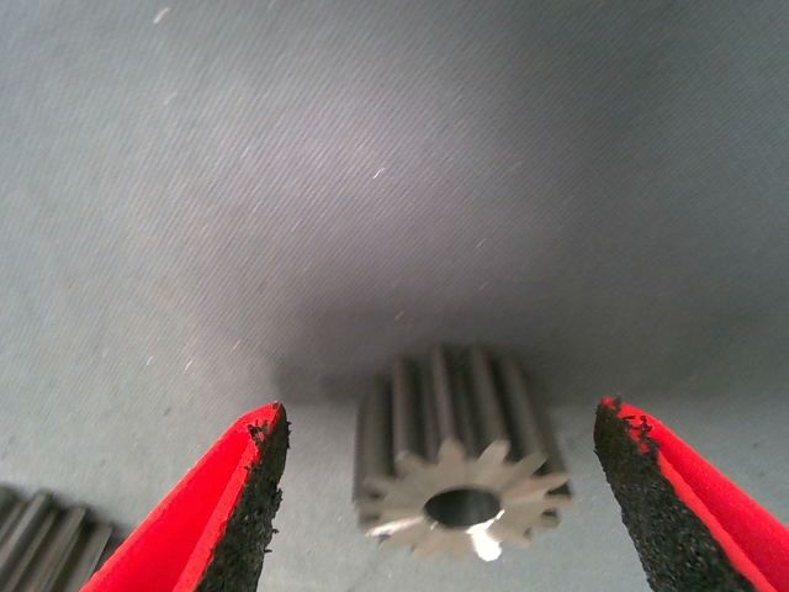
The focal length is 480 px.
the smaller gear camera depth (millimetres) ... 81
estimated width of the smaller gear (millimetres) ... 39
